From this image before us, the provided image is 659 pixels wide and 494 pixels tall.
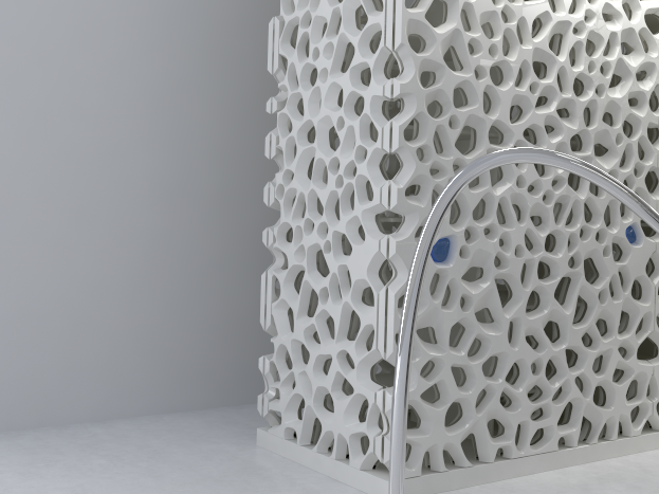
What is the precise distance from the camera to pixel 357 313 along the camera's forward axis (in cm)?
479

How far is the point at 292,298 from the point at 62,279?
1.59 meters

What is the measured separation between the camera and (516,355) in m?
5.04

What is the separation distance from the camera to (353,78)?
4838 mm

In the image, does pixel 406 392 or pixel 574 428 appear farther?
pixel 574 428

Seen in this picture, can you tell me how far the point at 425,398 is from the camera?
510 centimetres

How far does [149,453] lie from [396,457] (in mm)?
2284

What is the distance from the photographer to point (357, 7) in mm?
4865

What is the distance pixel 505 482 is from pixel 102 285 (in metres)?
2.80

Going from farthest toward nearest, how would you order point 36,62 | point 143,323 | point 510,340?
point 143,323, point 36,62, point 510,340

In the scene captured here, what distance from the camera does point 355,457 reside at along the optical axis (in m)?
4.82

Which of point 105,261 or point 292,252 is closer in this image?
point 292,252

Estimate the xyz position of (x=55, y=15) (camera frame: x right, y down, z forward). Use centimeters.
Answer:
(-171, -145, 580)

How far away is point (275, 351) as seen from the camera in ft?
17.8

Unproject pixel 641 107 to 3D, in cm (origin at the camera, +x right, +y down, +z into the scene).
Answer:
(188, -84, 560)

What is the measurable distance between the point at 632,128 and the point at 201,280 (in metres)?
3.00

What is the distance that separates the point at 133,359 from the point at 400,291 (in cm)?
239

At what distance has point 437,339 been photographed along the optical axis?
477 cm

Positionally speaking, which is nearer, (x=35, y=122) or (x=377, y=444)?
(x=377, y=444)

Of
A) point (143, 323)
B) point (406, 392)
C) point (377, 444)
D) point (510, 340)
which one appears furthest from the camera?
point (143, 323)

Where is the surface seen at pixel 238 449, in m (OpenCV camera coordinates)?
(-0.53, 1.16, 5.51)

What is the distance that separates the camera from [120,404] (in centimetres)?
619

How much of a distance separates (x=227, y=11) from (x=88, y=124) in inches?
51.4
